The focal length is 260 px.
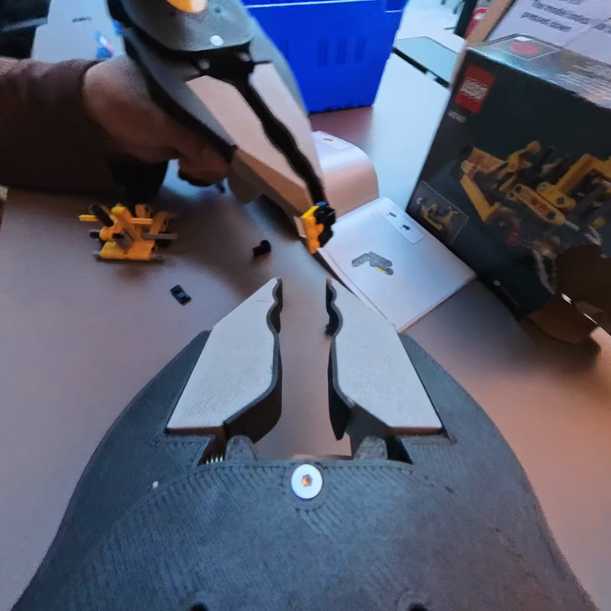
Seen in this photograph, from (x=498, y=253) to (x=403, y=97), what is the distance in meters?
0.329

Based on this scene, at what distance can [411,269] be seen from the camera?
219 mm

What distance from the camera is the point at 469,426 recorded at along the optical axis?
6.4 cm

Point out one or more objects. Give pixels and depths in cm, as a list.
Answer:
- blue bin (324, 49): 28.7 cm
- partly built yellow model (127, 231): 20.7 cm

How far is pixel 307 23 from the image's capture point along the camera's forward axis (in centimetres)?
26.3

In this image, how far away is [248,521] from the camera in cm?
4.5

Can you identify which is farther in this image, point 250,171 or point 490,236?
point 490,236

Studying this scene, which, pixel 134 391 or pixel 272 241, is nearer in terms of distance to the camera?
pixel 134 391

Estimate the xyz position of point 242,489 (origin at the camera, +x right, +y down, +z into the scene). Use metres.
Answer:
(-0.012, 0.035, 0.048)

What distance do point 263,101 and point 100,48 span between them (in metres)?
0.498

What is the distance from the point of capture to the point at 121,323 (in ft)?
0.618

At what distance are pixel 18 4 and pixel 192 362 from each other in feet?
4.406

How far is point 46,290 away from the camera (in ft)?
0.658

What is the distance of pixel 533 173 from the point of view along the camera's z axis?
15.2 cm

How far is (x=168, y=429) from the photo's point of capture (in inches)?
2.47

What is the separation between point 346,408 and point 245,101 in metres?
0.175

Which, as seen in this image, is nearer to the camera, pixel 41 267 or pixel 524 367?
pixel 524 367

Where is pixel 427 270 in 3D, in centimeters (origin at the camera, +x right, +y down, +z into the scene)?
(10.4, -3.0, 21.8)
